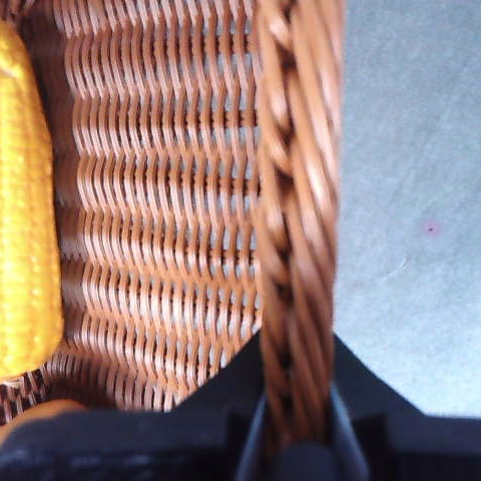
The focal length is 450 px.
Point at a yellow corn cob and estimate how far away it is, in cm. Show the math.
Pixel: (16, 310)
Edge pixels: (17, 35), (17, 375)
Span in the image = 375 − 35 = 340 px
True span ≈ 14.7 cm
Depth = focal length × true span / span in the image = 450 × 14.7 / 340 = 19.5 cm
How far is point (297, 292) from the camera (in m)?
0.09
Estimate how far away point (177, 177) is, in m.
0.19
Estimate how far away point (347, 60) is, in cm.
27.4
